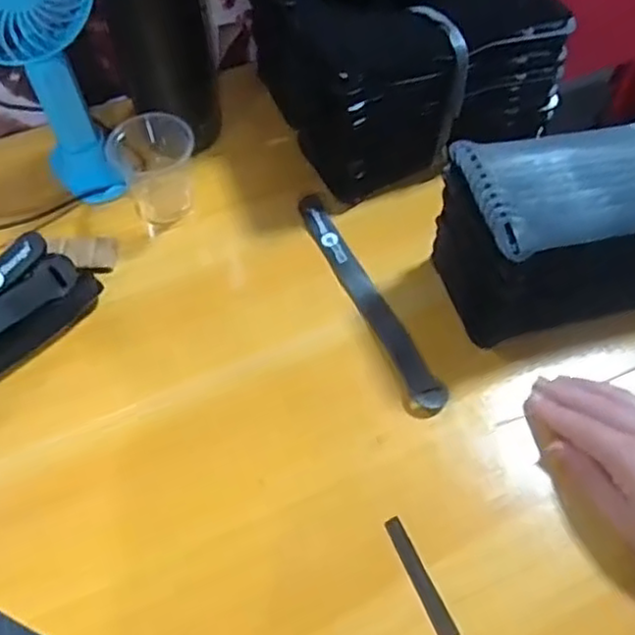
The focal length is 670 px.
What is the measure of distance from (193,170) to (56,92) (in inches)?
4.96

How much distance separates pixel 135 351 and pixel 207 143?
21.7 centimetres

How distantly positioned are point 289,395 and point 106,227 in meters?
0.227

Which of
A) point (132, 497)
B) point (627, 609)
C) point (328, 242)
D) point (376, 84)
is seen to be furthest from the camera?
point (328, 242)

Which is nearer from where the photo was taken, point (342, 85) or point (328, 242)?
point (342, 85)

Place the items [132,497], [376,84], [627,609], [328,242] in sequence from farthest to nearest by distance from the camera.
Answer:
[328,242] > [376,84] > [132,497] > [627,609]

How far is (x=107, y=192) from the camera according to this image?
0.561 m

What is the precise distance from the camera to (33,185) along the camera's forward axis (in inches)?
24.78

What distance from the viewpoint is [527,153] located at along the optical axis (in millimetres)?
425

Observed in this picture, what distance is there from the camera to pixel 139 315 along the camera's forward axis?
1.593 ft

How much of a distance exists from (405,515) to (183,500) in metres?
0.139

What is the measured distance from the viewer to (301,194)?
21.86 inches

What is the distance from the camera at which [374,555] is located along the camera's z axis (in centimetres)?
40.0

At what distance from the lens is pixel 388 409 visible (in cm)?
44.6

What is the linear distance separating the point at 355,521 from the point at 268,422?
3.30 inches

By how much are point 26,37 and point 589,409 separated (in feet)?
1.506

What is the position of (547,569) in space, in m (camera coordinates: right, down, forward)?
(0.134, 0.147, 0.394)

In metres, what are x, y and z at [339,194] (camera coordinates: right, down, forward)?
(0.018, -0.101, 0.548)

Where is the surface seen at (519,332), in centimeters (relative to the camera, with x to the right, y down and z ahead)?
(14.2, 1.0, 47.1)

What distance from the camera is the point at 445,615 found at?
38.3 cm

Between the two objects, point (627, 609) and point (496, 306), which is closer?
point (627, 609)

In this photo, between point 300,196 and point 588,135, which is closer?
point 588,135

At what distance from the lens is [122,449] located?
439 millimetres
